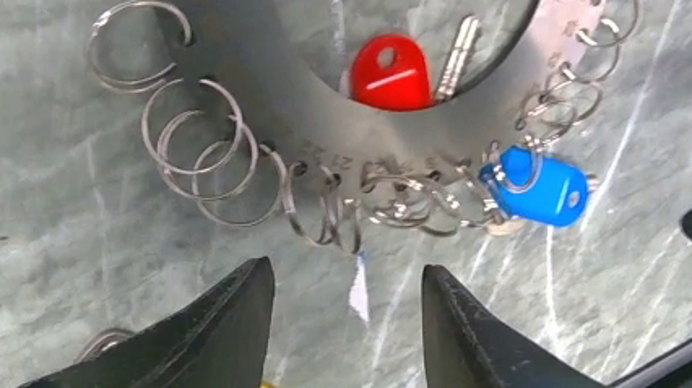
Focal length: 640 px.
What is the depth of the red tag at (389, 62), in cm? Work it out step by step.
Physical size: about 2.0 cm
Edge pixels: (387, 36), (393, 109)
Apparent size = sqrt((393 - 387)^2 + (109 - 36)^2) = 73 px
Depth = focal length * physical size / apparent size = 640 * 2.0 / 73 = 17.5 cm
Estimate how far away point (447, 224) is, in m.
0.21
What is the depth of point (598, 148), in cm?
23.5
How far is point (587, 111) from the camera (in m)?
0.22
